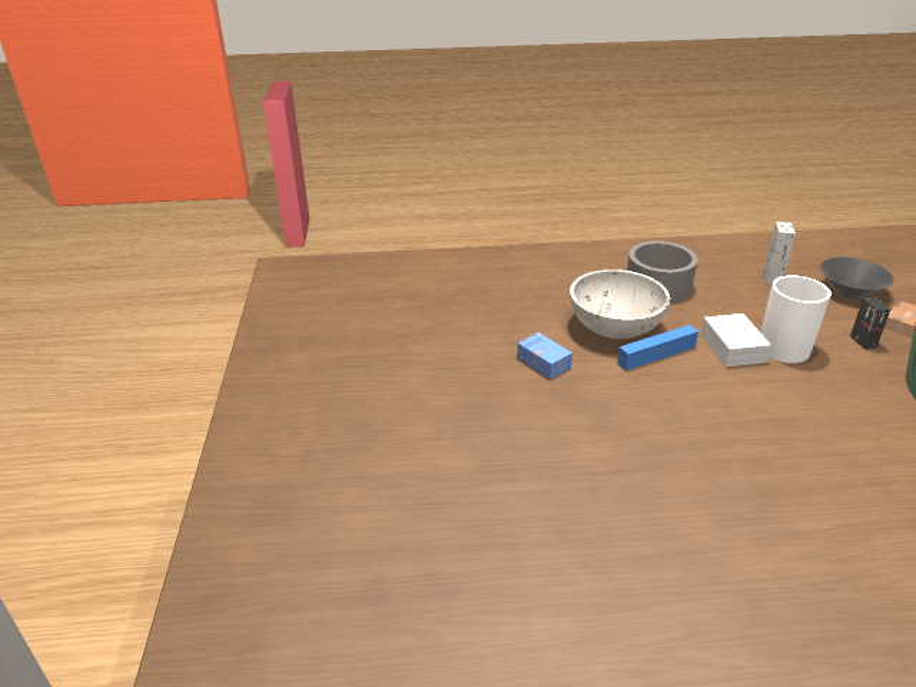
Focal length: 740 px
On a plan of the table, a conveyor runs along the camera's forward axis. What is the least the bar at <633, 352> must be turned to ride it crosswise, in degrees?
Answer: 26
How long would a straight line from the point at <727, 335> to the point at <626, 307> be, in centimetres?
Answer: 13.9
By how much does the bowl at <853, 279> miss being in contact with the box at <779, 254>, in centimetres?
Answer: 4.4
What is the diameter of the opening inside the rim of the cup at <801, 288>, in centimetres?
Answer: 5.6
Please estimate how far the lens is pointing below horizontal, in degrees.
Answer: 34
